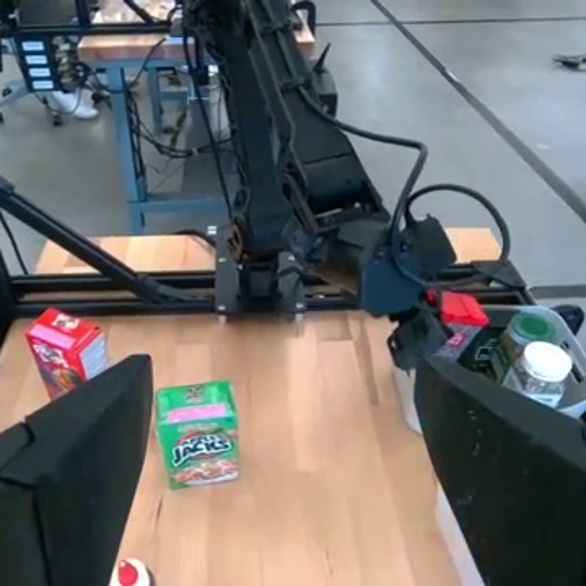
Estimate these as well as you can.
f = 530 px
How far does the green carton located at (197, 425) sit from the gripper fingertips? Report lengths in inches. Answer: 15 in
